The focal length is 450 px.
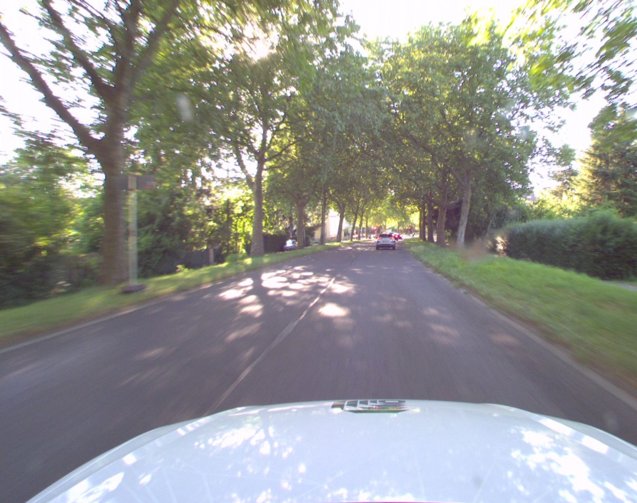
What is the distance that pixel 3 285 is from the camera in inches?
658

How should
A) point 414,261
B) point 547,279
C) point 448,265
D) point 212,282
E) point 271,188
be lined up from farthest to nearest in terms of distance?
point 271,188
point 414,261
point 448,265
point 212,282
point 547,279

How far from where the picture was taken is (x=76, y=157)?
1609 cm

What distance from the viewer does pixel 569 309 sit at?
687cm

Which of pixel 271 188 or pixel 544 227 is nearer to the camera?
pixel 544 227

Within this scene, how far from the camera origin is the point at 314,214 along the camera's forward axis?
66.3 metres

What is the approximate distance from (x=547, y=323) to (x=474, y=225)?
48.2 m

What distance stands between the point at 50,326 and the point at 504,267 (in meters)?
12.9

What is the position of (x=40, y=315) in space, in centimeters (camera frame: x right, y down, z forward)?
(-486, 109, 865)

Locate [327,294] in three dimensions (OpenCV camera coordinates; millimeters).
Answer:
(290, 1045, 11457)

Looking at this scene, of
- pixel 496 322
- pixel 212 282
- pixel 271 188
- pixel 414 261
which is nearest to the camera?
pixel 496 322

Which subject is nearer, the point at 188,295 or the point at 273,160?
the point at 188,295

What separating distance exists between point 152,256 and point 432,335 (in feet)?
80.1

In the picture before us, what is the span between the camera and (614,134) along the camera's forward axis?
486 inches

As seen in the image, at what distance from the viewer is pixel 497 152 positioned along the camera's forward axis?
2984cm

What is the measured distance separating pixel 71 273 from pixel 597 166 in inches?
2090

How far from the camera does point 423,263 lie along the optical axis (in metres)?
22.5

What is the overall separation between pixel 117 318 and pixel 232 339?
310cm

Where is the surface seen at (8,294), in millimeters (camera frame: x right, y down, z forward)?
(-10560, 1413, 16902)

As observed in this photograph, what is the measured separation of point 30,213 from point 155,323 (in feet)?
35.7

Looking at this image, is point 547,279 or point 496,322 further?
point 547,279

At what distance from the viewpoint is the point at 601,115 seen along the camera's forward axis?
14.2 metres

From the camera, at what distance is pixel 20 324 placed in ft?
25.0
